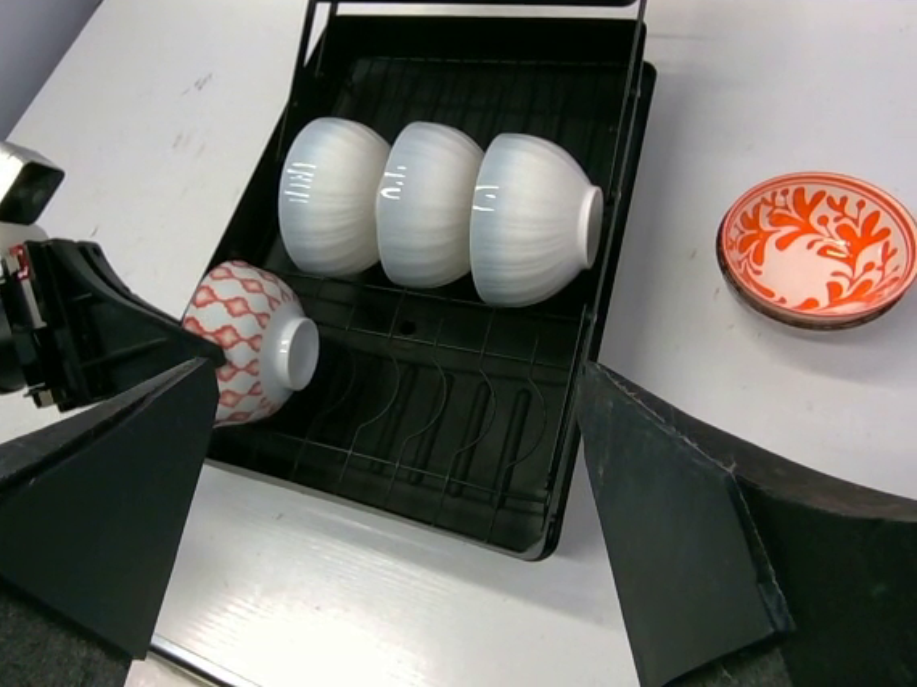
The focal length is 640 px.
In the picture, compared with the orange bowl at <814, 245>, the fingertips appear lower.
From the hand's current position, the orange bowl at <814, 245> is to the right.
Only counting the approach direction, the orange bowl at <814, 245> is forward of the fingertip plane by 243mm.
